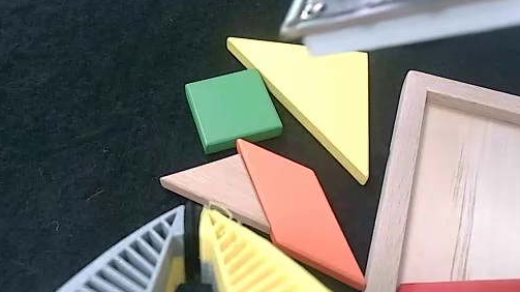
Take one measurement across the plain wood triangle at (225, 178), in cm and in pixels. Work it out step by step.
True size ≈ 2.3 cm
Edge pixels: (214, 204), (236, 154)
Size in pixels = √((236 − 214)² + (204 − 154)²) = 55 px
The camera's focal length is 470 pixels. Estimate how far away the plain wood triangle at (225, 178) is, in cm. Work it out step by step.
Distance = focal length × true size ÷ size in pixels = 470 × 2.3 ÷ 55 = 19.7 cm
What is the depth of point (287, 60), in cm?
21.6
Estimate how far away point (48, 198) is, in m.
0.19
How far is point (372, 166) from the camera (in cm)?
19.3
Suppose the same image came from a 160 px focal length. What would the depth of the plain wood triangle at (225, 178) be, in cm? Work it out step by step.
Distance = focal length × true size ÷ size in pixels = 160 × 2.3 ÷ 55 = 6.7 cm
